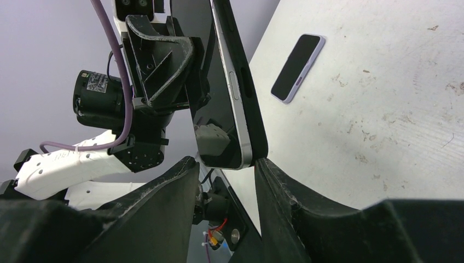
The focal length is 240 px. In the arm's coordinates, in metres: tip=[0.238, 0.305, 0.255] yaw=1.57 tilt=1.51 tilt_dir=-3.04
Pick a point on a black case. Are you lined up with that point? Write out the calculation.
Black case: at (258, 139)
Where the gripper would land if lowered straight down: (231, 162)
Error right in the image ≈ 0.021 m
Error up in the image ≈ 0.008 m
Image right, in the arm's axes = (cos(yaw), sin(yaw)) = (cos(1.57), sin(1.57)) = (0.001, 1.000)
Image up, in the arm's axes = (-sin(yaw), cos(yaw)) = (-1.000, 0.001)
Move = error right × image right + error up × image up = 0.021 × (0.001, 1.000) + 0.008 × (-1.000, 0.001) = (-0.008, 0.021) m
New position = tip + move = (0.238, 0.305) + (-0.008, 0.021) = (0.230, 0.326) m
Distance to move = √((-0.008)² + 0.021²) = 0.022 m
Lined up (within 0.02 m)? 0.022 ≥ 0.02, so no
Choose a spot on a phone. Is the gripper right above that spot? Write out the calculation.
Phone: at (309, 44)
Where the gripper would land if lowered straight down: (231, 162)
Error right in the image ≈ -0.055 m (as if seen from straight overhead; perspective puts the point's pixel right of the landing spot)
Error up in the image ≈ 0.356 m
Image right, in the arm's axes = (cos(yaw), sin(yaw)) = (cos(1.57), sin(1.57)) = (0.001, 1.000)
Image up, in the arm's axes = (-sin(yaw), cos(yaw)) = (-1.000, 0.001)
Move = error right × image right + error up × image up = -0.055 × (0.001, 1.000) + 0.356 × (-1.000, 0.001) = (-0.356, -0.055) m
New position = tip + move = (0.238, 0.305) + (-0.356, -0.055) = (-0.118, 0.250) m
Distance to move = √((-0.356)² + (-0.055)²) = 0.360 m
Lined up (within 0.02 m)? 0.360 ≥ 0.02, so no
